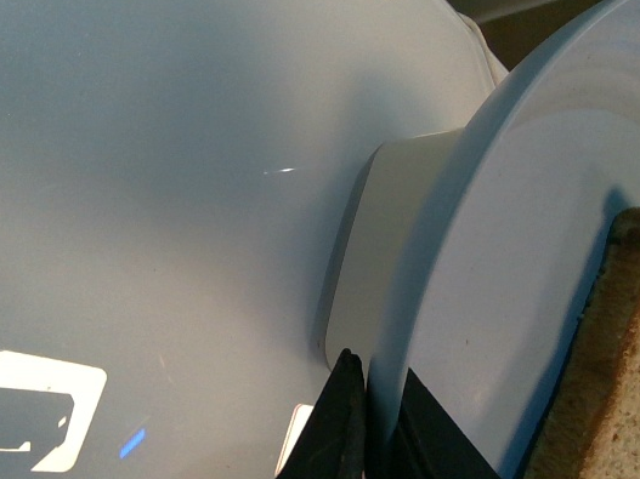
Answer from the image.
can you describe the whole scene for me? a pale plate with a slice of bread on it fills the right side, and dark gripper fingers are at its rim near the bottom. behind it is a smooth grey surface with a pale, rounded block-like shape on it. there's a white angular marking and a small blue streak at the lower left.
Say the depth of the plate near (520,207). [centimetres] 12.7 cm.
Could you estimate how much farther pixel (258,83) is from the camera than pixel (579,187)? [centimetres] 28.3 cm.
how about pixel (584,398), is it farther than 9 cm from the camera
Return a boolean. True
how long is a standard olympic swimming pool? an olympic swimming pool is 50 metres long.
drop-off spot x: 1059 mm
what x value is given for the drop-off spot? 1059 mm
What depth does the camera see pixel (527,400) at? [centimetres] 13.6 cm.
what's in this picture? a close-up of a black gripper at the rim of a pale plate with a piece of bread on it, above a smooth grey surface.
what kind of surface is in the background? a smooth, greyish surface
